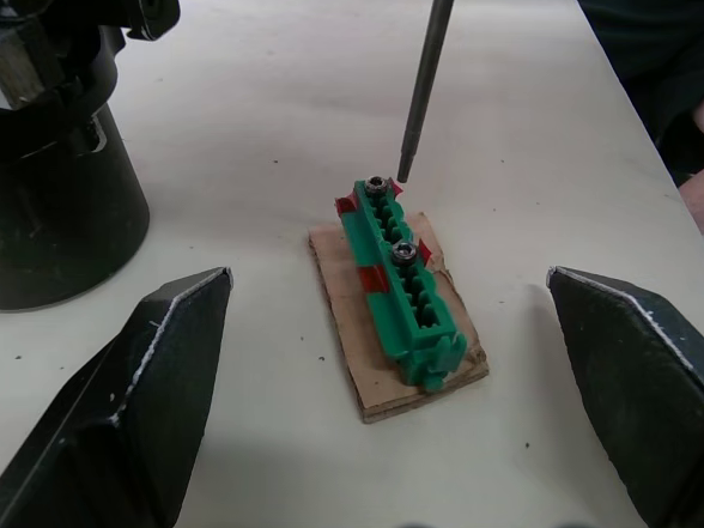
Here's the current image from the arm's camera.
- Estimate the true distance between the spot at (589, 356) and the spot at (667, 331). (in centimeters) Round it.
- ~2 centimetres.
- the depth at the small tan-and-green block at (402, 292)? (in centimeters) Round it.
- ~9 centimetres.
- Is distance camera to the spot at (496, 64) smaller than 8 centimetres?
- No.
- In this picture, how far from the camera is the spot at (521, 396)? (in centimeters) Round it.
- ~9 centimetres.
